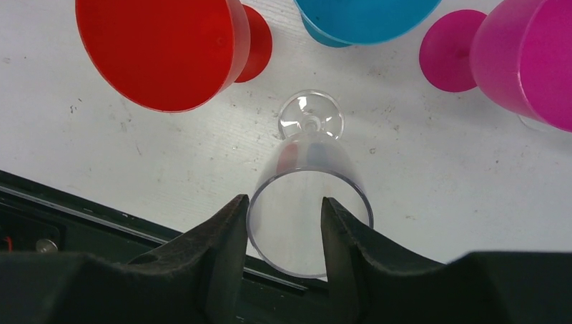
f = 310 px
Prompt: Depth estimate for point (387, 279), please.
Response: 5.0 cm

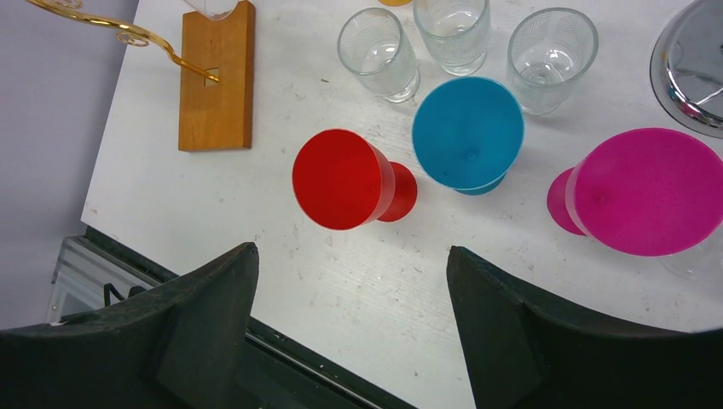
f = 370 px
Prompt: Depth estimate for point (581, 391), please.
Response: 6.2 cm

